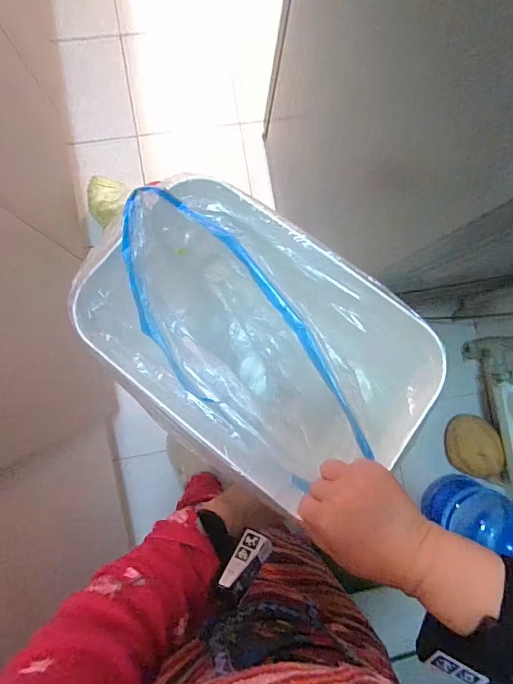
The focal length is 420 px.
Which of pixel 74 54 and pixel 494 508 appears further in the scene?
pixel 74 54

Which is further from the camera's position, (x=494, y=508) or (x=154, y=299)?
(x=494, y=508)

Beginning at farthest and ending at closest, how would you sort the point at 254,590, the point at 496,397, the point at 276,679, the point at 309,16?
the point at 496,397
the point at 309,16
the point at 254,590
the point at 276,679

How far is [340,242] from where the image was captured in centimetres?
129.1

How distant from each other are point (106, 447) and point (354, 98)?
3.553 ft

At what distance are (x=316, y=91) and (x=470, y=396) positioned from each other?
97.6 centimetres

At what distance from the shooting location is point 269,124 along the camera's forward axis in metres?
1.16

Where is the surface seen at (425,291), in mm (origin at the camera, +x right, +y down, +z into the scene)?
(488, -147, 1201)

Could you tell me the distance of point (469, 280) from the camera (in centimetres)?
108.9

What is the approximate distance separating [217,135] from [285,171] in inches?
9.20

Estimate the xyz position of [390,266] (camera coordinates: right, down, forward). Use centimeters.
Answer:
(40.3, -22.8, 125.5)

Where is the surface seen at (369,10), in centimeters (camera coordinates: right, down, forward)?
(26.0, -76.3, 95.8)

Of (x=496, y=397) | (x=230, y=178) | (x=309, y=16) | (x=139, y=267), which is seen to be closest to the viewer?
(x=139, y=267)

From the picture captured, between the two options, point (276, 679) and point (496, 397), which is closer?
point (276, 679)

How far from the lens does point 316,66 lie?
1.07 metres

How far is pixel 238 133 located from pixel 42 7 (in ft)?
1.97

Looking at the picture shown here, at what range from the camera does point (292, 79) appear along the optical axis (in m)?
1.11

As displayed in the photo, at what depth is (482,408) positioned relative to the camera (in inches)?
48.97

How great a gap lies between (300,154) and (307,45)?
0.830ft

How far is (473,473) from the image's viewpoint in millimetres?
1168

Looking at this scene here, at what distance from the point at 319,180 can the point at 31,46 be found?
2.796 ft

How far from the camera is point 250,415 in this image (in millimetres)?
421

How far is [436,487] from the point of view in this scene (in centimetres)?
117.5
